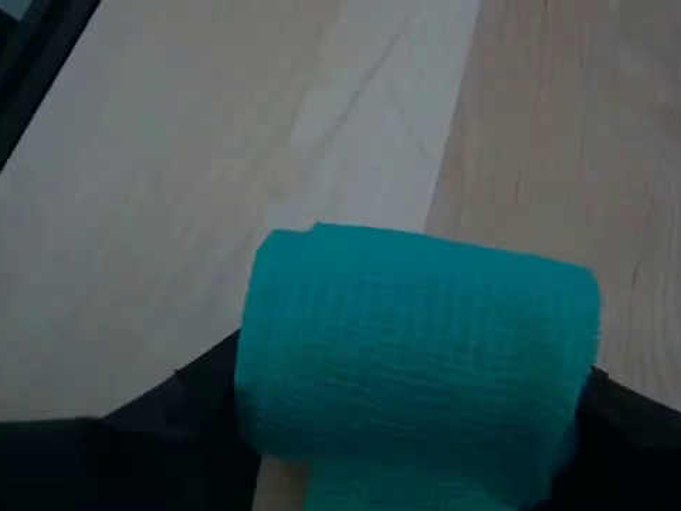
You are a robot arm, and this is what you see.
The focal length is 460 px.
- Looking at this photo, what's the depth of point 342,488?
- Roughly 3.5 in from the viewpoint.
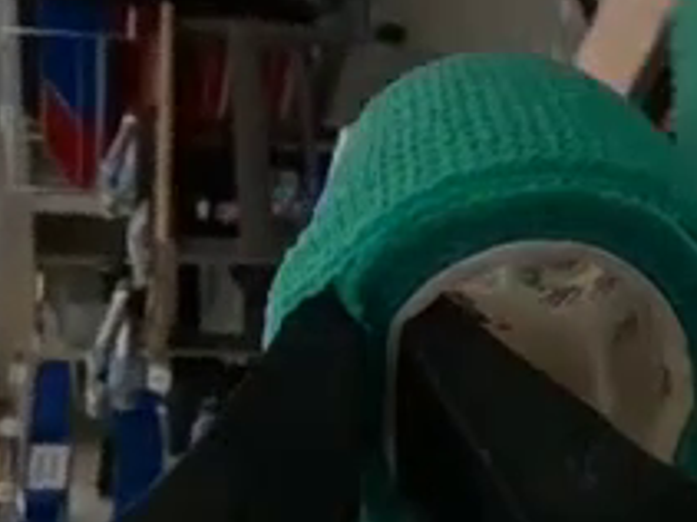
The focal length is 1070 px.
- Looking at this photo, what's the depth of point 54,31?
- Roughly 186.1 in from the viewpoint.
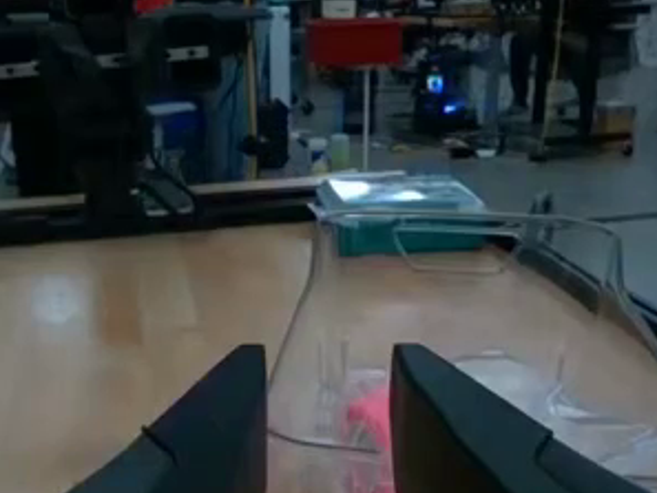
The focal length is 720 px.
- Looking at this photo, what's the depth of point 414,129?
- Roughly 204.2 in from the viewpoint.
